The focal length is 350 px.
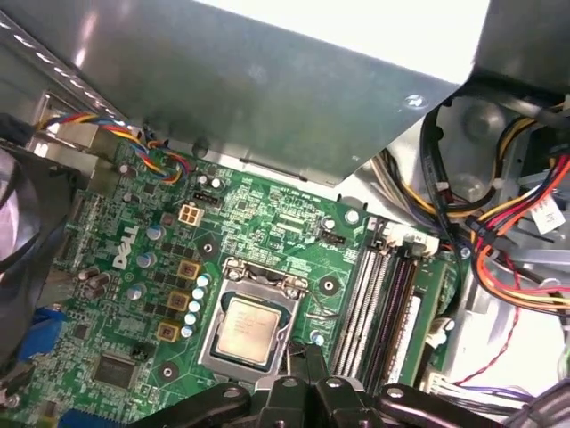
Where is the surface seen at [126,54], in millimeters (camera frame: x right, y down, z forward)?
(-52, -54, 115)

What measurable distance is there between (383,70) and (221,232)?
0.498 ft

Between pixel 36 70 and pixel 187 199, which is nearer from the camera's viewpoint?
pixel 36 70

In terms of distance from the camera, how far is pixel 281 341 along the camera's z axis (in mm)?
203

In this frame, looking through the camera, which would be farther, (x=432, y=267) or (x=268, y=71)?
(x=432, y=267)

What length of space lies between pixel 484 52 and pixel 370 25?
0.573 ft

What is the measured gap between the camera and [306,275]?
0.213 meters

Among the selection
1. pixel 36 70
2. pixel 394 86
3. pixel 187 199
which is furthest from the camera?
pixel 187 199

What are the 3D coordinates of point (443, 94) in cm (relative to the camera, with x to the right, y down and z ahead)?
(3.7, -2.9, 8.1)

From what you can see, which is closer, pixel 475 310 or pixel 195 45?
pixel 195 45

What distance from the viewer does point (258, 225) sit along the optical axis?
214mm

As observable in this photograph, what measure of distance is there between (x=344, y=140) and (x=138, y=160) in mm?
137

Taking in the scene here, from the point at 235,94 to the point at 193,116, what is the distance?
48 mm

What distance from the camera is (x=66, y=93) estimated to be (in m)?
0.179

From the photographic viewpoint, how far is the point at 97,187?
19.4cm

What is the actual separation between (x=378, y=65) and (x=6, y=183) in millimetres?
137

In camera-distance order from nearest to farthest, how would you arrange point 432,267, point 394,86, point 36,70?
point 394,86, point 36,70, point 432,267

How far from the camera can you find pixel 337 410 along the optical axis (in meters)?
0.093

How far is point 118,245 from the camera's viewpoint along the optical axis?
0.684 ft

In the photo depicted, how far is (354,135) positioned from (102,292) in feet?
0.558

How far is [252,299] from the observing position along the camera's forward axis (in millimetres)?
206

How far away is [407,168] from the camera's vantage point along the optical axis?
229 millimetres

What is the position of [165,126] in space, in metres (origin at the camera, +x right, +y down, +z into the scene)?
(-0.068, -0.052, 0.197)
